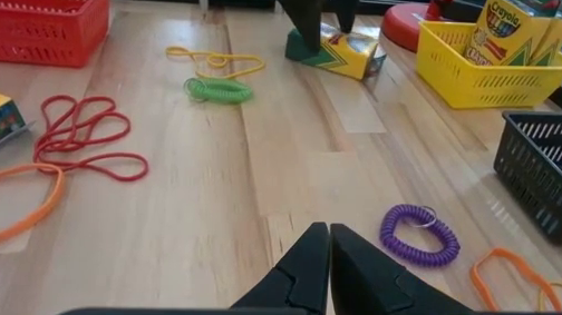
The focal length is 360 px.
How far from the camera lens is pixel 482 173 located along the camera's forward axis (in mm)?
313

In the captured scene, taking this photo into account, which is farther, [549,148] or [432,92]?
[432,92]

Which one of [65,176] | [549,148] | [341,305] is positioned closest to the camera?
[341,305]

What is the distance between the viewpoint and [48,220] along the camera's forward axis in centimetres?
22.9

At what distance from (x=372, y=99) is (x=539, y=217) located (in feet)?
0.633

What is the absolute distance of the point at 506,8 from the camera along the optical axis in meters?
0.378

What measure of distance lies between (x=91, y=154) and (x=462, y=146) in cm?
32.2

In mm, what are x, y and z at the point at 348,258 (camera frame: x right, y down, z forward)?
(15, 23, 79)

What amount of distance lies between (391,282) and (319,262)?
0.64 inches

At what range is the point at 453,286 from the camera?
22.1cm

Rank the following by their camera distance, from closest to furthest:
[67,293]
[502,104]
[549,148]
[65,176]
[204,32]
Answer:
[67,293] → [65,176] → [549,148] → [502,104] → [204,32]

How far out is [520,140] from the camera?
0.272 metres

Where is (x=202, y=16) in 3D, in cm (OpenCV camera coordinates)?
(-10.5, -19.1, 50.3)

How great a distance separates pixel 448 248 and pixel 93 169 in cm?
25.6

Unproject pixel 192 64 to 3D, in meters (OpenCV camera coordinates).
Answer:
(-0.095, -0.101, 0.401)

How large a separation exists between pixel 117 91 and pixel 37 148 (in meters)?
0.094

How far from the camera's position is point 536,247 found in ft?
0.829

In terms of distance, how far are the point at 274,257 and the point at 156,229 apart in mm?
77

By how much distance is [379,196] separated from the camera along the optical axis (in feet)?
0.905

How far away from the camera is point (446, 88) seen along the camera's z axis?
1.284 feet

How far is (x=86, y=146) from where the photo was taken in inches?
11.18

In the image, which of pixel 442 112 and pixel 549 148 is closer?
pixel 549 148

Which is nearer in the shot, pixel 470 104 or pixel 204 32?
pixel 470 104
